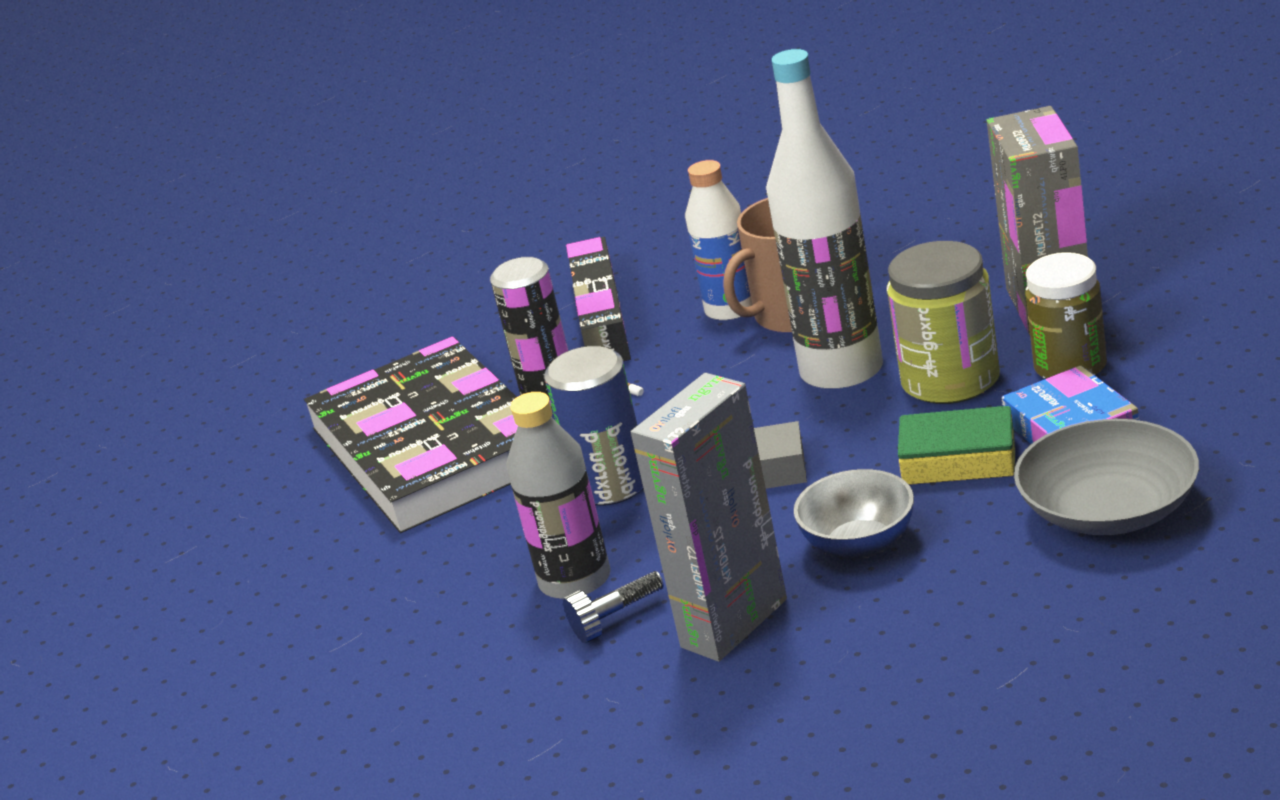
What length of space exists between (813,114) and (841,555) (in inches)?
15.11

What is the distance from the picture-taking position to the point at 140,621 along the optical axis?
5.725 ft

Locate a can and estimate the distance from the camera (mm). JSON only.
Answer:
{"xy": [529, 320], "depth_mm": 1863}

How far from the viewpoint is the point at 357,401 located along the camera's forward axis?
6.318ft

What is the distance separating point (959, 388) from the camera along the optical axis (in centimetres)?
177.5

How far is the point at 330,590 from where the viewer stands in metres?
1.73

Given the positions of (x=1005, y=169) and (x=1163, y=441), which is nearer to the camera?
(x=1163, y=441)

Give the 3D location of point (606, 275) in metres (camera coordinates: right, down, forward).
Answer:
(-0.033, -0.121, 2.023)

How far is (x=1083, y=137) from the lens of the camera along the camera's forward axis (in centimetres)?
217.7

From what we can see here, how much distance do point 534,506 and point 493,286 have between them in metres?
0.31

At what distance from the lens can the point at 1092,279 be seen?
1.74 m

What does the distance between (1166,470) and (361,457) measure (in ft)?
2.26

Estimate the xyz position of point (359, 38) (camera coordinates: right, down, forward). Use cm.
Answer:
(-38.6, -49.7, 286.7)

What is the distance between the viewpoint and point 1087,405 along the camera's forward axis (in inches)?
66.86

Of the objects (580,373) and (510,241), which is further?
(510,241)

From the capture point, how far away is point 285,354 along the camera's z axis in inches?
82.95

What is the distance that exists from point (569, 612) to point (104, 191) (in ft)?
4.00

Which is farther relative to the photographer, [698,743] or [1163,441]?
[1163,441]

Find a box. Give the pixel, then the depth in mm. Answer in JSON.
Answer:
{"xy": [710, 514], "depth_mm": 1502}
